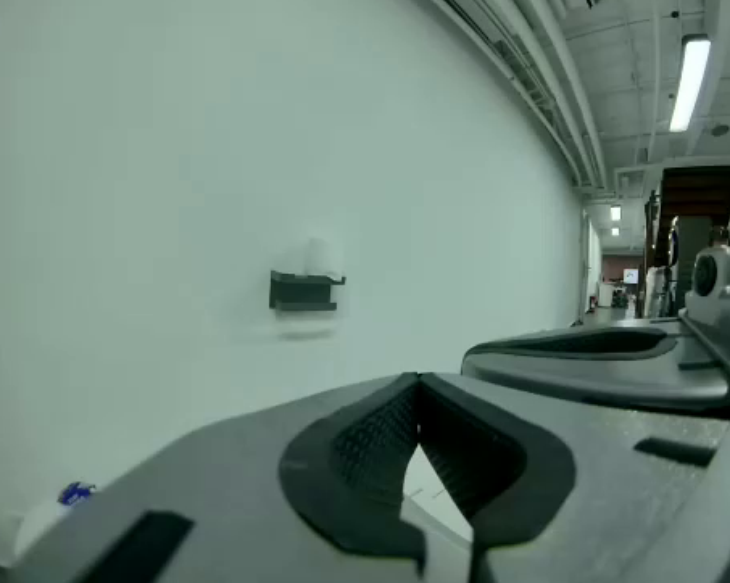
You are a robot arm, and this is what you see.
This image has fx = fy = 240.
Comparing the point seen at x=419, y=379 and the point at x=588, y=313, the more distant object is the point at x=588, y=313.
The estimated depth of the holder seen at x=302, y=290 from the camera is 0.67 m.
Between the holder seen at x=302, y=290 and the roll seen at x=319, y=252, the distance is 0.13 m.
